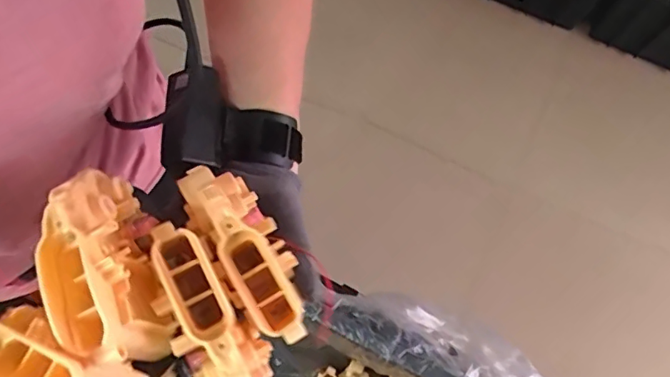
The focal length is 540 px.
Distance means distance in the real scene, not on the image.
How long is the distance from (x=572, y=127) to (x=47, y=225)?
1253 mm

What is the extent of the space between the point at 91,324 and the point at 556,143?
4.091ft

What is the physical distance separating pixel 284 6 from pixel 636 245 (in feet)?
3.703

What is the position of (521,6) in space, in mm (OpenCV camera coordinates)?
(459, -448, 1325)

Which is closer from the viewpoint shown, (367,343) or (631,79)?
(367,343)

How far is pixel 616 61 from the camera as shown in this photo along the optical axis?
127.5 cm

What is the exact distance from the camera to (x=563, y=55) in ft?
4.292

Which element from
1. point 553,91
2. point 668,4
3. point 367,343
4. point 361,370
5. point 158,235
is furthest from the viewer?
point 553,91

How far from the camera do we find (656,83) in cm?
127.9

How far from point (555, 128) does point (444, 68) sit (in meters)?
0.331

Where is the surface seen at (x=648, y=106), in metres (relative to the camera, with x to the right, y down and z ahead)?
(0.718, -0.188, 1.238)

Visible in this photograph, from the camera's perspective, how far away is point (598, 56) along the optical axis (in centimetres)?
128.1

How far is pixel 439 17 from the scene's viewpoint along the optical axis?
144.6 cm

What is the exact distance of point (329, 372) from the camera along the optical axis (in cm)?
67.5

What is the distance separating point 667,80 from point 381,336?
1120mm

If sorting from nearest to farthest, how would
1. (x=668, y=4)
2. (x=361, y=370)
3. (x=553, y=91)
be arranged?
(x=361, y=370) < (x=668, y=4) < (x=553, y=91)

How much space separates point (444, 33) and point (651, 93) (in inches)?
20.43

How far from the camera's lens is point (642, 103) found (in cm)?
124.9

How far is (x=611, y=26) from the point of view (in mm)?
1369

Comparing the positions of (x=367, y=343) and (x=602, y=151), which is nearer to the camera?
(x=367, y=343)

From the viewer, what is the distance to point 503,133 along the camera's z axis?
1.346 m

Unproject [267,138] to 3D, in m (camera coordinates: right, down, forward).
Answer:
(-0.045, -0.033, 0.356)

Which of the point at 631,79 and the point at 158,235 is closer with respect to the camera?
the point at 158,235
